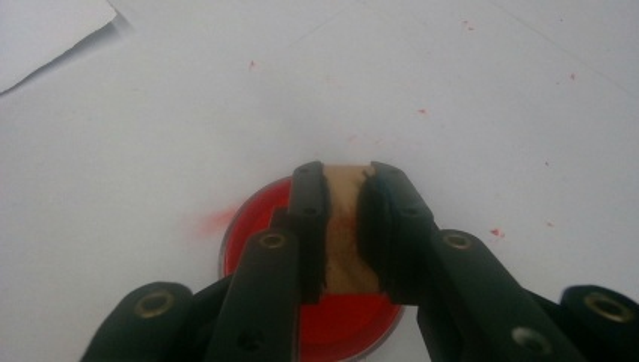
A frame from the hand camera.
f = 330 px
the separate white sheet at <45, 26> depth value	184 mm
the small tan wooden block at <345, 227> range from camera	96 mm
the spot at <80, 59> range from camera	180 mm
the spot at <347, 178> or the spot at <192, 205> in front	The spot at <347, 178>
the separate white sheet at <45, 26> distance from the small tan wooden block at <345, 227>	210 mm
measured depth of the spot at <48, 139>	160 mm
